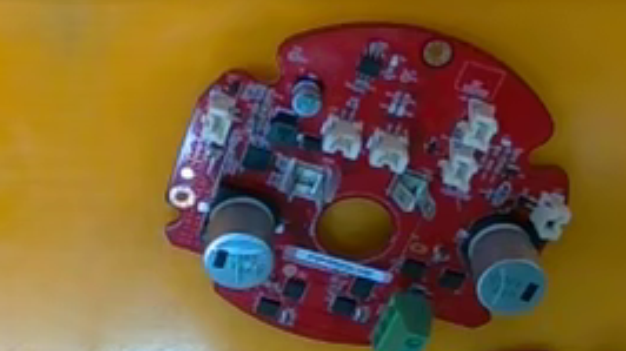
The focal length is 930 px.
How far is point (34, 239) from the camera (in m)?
0.23
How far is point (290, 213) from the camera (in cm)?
22.3
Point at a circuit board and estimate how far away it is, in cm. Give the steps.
Position in the image: (438, 135)
Edges: (170, 183), (565, 183)
Size in the image = 565 - 170 = 395 px
Actual size ≈ 9.3 cm
Distance = focal length · actual size / size in the image = 930 · 9.3 / 395 = 21.9 cm
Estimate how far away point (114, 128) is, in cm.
22.0
